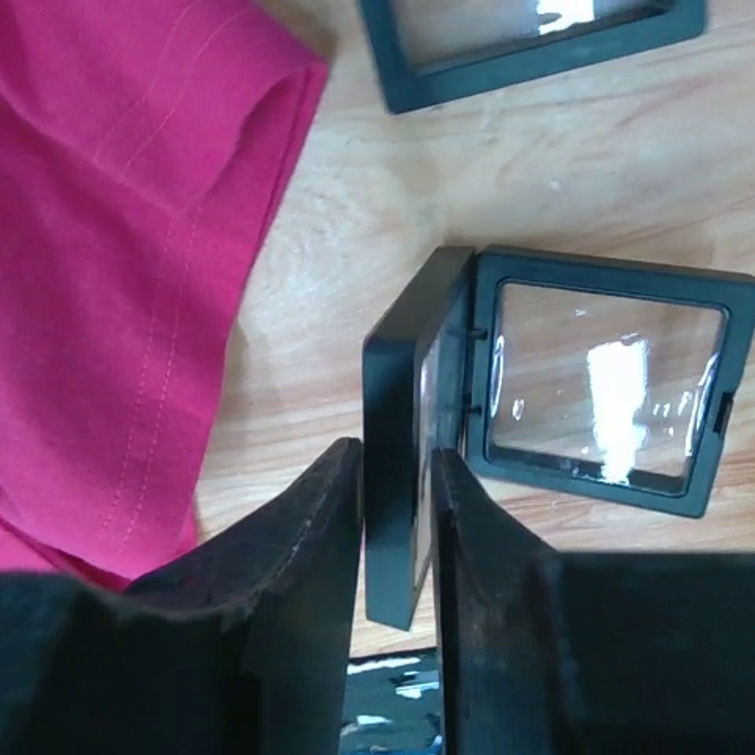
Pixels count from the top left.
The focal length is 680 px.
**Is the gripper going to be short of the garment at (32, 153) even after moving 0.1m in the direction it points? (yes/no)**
No

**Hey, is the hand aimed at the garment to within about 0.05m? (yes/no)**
No

